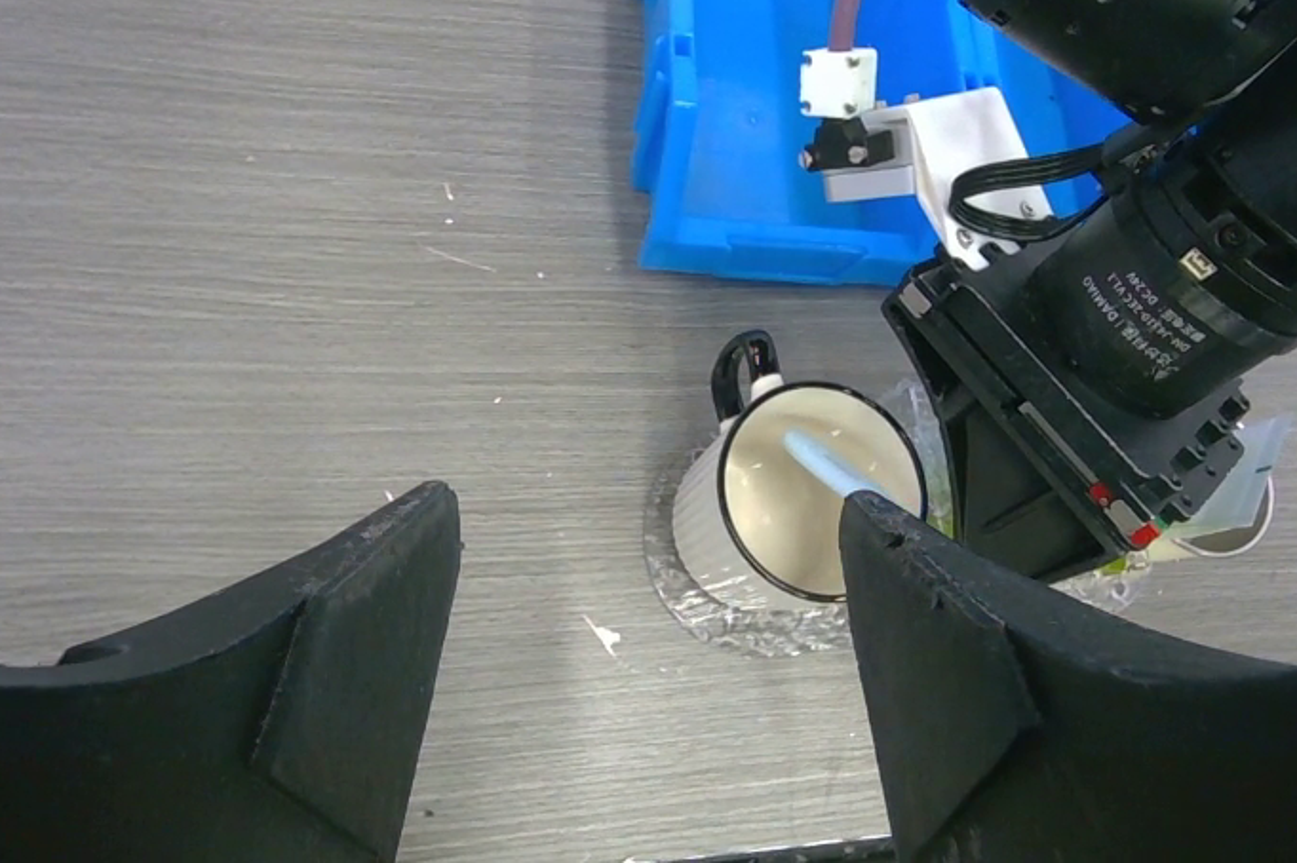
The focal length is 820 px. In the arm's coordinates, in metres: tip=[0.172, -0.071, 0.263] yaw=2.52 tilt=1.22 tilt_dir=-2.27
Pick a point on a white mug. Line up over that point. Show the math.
White mug: at (757, 510)
Where the gripper would land: (536, 624)
Error right in the picture ≈ 0.076 m
Error up in the picture ≈ 0.038 m
Picture right, in the arm's axes = (cos(yaw), sin(yaw)) = (cos(2.52), sin(2.52)) = (-0.813, 0.582)
Picture up, in the arm's axes = (-sin(yaw), cos(yaw)) = (-0.582, -0.813)
Move = error right × picture right + error up × picture up = 0.076 × (-0.813, 0.582) + 0.038 × (-0.582, -0.813) = (-0.084, 0.013) m
New position = tip + move = (0.172, -0.071) + (-0.084, 0.013) = (0.088, -0.058) m
Length of the move = √((-0.084)² + 0.013²) = 0.085 m
Already lined up (within 0.02 m)? 0.085 ≥ 0.02, so no
